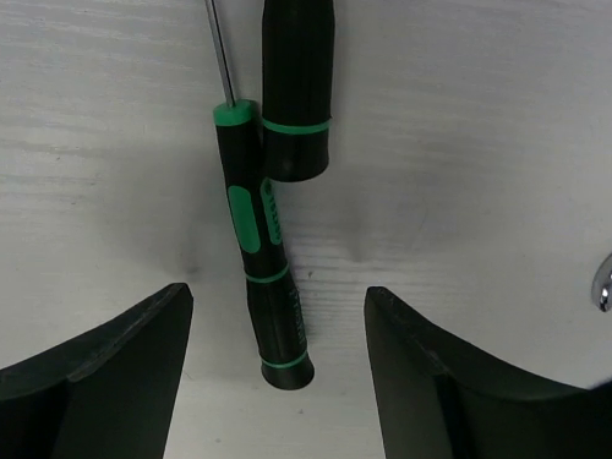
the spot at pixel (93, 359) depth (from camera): 8cm
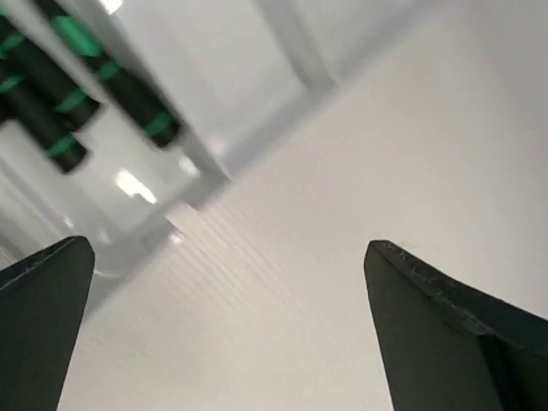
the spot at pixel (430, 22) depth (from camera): 34cm
